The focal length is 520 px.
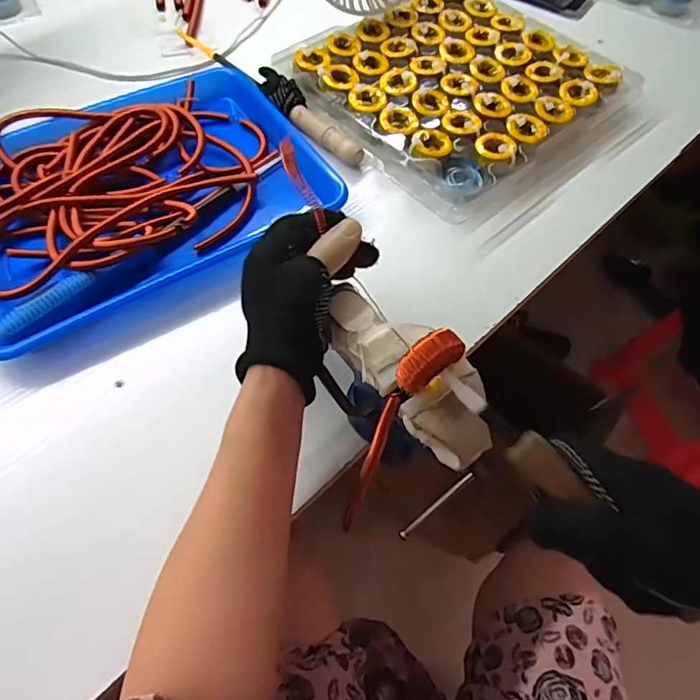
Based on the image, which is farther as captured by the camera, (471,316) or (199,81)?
(199,81)

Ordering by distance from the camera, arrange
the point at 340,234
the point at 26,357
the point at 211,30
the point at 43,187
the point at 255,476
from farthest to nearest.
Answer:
the point at 211,30, the point at 43,187, the point at 26,357, the point at 340,234, the point at 255,476

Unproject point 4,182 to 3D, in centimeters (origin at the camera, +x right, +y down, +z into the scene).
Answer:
(-32.8, -15.9, 49.7)

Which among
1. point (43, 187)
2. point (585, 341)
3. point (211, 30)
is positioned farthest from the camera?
point (585, 341)

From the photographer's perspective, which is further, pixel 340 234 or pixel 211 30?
pixel 211 30

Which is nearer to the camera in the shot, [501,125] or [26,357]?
[26,357]

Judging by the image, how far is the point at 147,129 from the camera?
0.53m

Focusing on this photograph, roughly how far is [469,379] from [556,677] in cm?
34.9

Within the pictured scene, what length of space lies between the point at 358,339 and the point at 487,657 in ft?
1.29

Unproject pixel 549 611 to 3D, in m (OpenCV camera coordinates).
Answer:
(0.198, 0.260, 0.520)

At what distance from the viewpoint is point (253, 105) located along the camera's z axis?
1.837 ft

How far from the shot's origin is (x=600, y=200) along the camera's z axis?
1.709 ft

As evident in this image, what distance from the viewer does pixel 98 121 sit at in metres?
0.53

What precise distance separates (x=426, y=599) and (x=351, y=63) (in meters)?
1.07

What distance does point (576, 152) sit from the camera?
54.8 cm

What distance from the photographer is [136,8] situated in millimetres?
676

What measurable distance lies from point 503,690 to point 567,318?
96.4cm

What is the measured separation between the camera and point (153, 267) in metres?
0.46

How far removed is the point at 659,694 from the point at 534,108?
115.9 cm

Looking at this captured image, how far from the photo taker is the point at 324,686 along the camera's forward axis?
1.362 ft

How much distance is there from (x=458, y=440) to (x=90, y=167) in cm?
43.4

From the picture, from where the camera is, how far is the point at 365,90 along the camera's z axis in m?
0.54

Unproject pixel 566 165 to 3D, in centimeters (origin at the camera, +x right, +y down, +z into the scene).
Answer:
(22.3, -19.0, 53.8)
